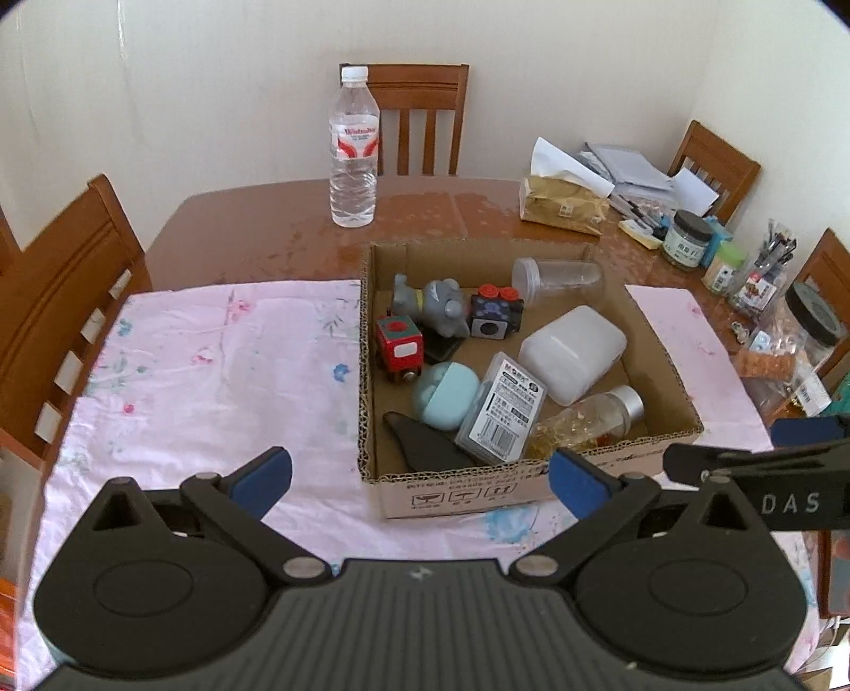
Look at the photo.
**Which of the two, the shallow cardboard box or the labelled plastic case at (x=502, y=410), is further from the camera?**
The labelled plastic case

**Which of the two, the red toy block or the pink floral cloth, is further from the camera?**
The pink floral cloth

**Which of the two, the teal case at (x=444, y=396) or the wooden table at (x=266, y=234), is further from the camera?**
The wooden table

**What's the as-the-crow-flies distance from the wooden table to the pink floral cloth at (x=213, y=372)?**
249 mm

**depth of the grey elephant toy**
335 mm

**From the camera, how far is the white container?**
302 mm

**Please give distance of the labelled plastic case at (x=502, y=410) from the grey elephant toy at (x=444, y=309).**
100 mm

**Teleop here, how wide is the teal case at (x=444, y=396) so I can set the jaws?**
46 mm

